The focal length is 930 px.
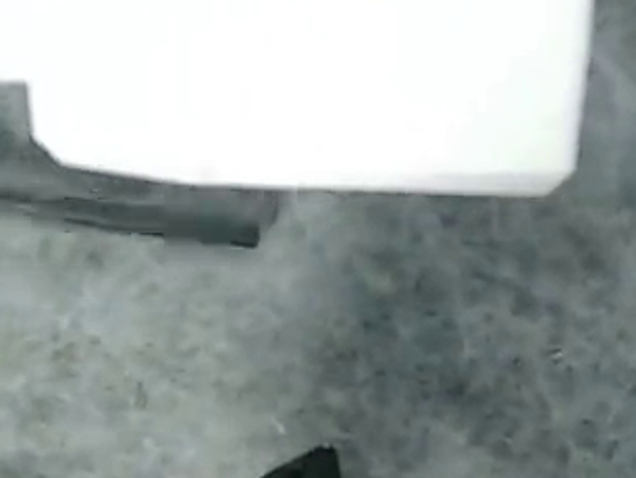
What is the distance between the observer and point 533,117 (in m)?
0.087

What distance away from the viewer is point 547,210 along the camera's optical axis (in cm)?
11.4

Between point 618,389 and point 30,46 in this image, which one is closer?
point 30,46

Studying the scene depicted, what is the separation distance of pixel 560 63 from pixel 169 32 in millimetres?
36

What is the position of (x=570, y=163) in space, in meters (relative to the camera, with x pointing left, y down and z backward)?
(-0.024, -0.007, -0.088)

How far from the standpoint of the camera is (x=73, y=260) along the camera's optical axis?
12.1 centimetres

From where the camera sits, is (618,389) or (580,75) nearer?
(580,75)

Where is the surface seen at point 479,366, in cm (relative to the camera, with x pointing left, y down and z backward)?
(-2.1, 1.6, -11.8)

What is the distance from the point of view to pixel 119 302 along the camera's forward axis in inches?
4.78

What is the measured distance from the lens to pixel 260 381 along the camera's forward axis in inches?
4.78

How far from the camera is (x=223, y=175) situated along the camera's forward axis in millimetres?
91

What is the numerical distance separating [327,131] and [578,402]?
0.054 m

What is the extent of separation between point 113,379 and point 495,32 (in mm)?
67

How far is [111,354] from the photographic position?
0.123 meters

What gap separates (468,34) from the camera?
8.6 centimetres
